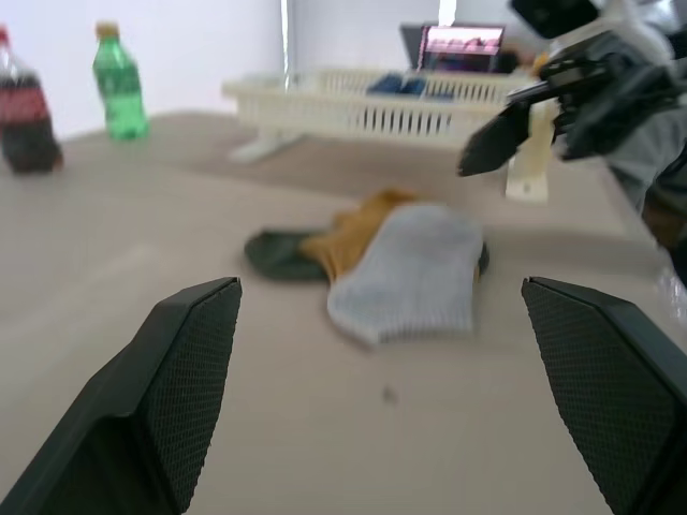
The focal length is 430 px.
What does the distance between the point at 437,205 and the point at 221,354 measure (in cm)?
31.3

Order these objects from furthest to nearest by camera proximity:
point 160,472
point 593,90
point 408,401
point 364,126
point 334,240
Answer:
point 364,126, point 334,240, point 593,90, point 408,401, point 160,472

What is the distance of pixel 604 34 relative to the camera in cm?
25.1

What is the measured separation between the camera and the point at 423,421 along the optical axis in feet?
0.639

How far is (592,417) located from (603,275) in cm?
28.2

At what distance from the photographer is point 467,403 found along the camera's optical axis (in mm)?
204

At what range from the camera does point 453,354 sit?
0.236 m

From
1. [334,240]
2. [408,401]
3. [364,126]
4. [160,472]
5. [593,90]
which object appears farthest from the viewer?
[364,126]

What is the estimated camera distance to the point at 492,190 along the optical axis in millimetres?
472

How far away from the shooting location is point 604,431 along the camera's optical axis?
7.2cm

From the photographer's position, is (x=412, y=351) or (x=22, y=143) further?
(x=22, y=143)

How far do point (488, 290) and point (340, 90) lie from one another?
1.587 feet

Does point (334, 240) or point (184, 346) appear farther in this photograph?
point (334, 240)

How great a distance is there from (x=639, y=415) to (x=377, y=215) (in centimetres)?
31.3

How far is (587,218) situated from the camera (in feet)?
1.351

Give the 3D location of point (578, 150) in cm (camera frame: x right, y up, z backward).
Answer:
(12.7, 6.1, -22.8)

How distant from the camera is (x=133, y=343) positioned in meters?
0.068

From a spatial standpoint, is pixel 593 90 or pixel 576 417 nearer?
pixel 576 417

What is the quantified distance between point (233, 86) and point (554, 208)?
14.47 inches

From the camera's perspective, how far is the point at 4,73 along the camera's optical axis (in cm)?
45.5

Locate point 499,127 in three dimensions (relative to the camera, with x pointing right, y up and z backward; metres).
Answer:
(0.106, 0.093, -0.289)

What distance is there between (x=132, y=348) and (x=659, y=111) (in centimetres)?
27.7

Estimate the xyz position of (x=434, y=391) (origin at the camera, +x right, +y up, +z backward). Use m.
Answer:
(0.045, -0.065, -0.211)
